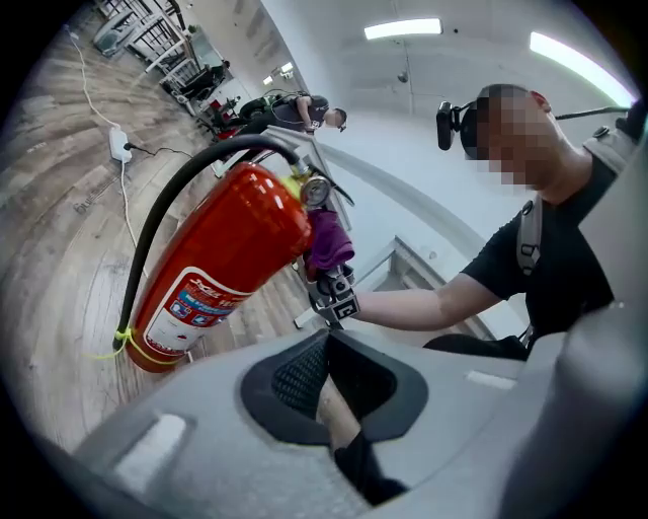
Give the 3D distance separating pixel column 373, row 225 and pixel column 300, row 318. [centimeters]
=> about 113 cm
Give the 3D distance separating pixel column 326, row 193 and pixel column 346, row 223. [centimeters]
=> about 132 cm
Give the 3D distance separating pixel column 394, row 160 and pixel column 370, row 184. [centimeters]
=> about 42 cm
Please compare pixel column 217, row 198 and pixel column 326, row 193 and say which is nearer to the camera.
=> pixel column 217, row 198
